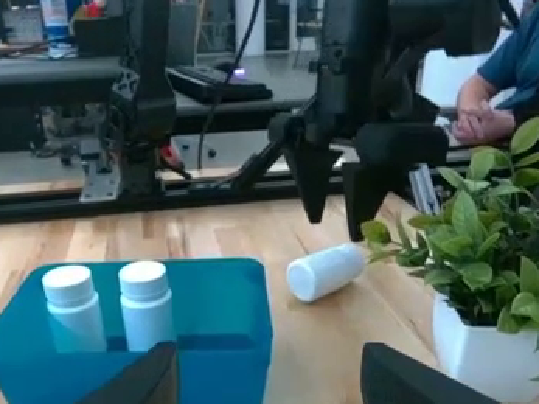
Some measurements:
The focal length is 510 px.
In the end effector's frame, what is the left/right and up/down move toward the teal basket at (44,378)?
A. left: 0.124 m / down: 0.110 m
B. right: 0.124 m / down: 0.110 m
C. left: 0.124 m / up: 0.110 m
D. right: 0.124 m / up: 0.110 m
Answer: A
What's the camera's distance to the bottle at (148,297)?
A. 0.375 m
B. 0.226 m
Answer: A
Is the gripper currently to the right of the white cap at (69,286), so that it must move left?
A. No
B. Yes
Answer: B
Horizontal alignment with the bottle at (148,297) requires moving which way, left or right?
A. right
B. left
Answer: B
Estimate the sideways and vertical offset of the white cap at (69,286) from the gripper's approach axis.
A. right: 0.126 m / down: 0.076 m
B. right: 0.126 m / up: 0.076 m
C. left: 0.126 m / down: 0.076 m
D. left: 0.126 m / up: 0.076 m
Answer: C
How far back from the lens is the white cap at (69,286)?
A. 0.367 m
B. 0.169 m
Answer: A
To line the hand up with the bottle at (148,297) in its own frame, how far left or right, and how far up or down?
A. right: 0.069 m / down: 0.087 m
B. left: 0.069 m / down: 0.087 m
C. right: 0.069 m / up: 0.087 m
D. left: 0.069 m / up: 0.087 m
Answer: B
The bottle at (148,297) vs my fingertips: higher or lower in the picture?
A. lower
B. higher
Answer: B
